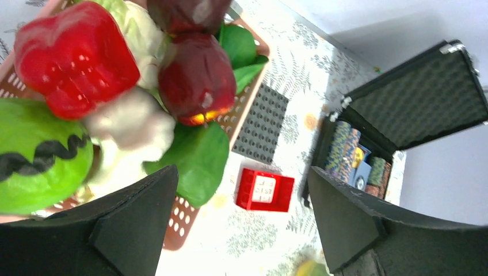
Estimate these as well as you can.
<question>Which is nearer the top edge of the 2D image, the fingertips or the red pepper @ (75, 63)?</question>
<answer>The red pepper @ (75, 63).</answer>
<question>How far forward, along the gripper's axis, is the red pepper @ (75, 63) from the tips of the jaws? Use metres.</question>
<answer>About 0.044 m.</answer>
